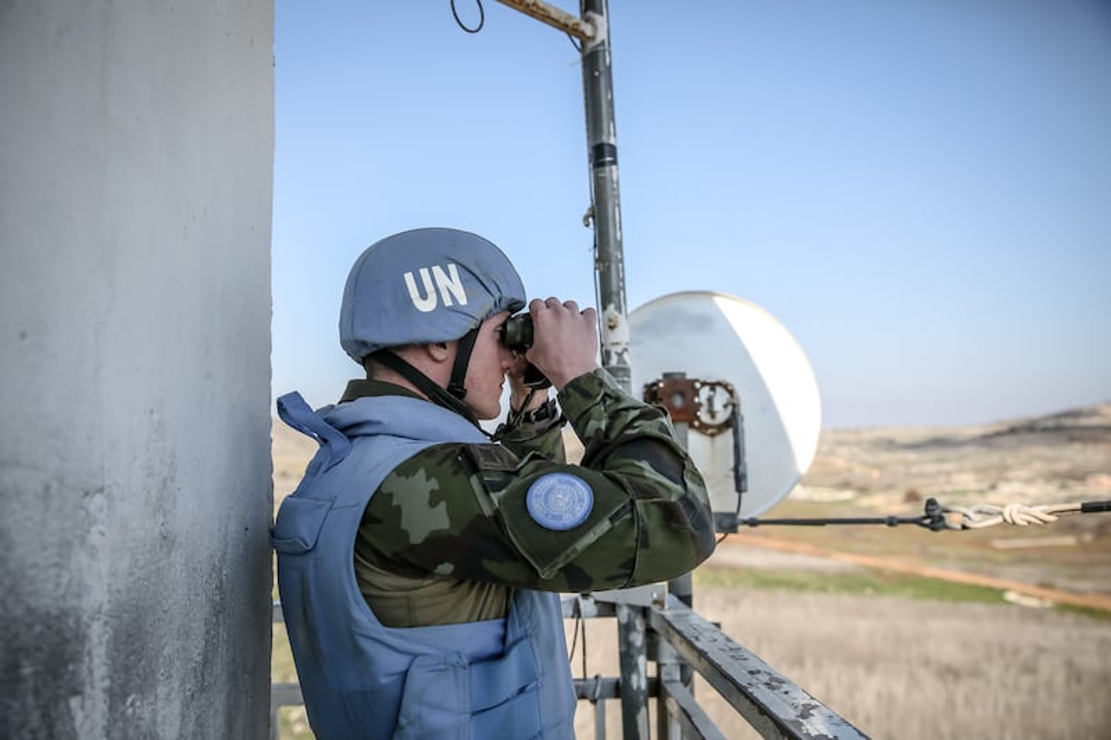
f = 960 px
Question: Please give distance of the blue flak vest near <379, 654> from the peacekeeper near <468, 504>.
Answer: 228 mm

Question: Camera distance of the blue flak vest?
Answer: 1180 mm

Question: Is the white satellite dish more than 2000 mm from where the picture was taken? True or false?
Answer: true

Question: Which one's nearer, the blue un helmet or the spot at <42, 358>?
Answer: the spot at <42, 358>

